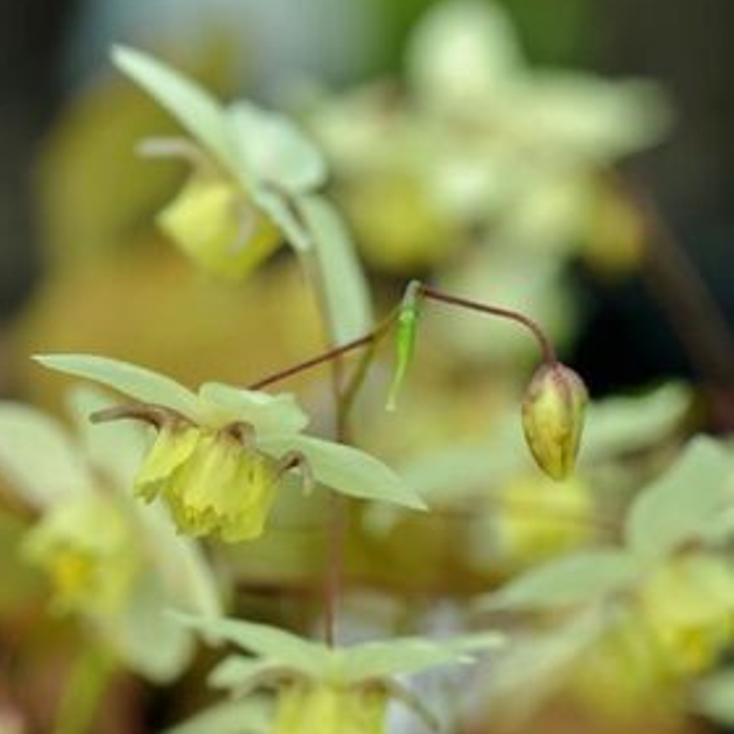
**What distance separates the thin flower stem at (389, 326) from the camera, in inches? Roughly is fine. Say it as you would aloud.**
Nine inches

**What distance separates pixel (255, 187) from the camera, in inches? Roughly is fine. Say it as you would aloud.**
Ten inches

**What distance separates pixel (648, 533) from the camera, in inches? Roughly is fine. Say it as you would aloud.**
Ten inches

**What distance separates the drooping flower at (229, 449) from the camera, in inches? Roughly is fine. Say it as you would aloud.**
Nine inches

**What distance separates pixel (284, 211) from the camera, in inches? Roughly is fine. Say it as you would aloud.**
Ten inches

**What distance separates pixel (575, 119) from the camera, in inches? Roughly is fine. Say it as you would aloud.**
Thirteen inches

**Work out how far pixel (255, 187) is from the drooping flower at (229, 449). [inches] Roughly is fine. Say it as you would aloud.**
One inch

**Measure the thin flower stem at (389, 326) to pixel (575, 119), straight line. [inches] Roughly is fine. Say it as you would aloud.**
Four inches

